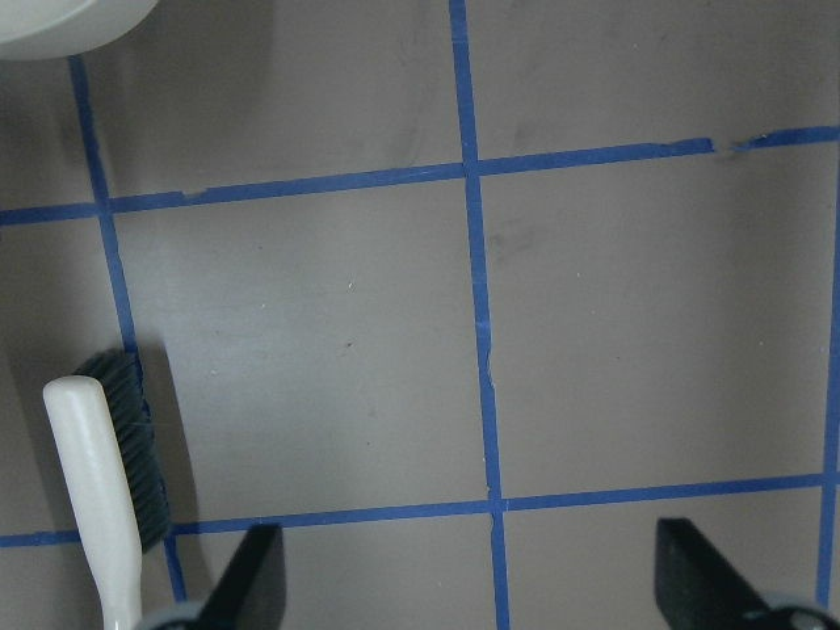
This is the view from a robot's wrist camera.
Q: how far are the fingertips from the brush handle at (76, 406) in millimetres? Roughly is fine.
About 308 millimetres.
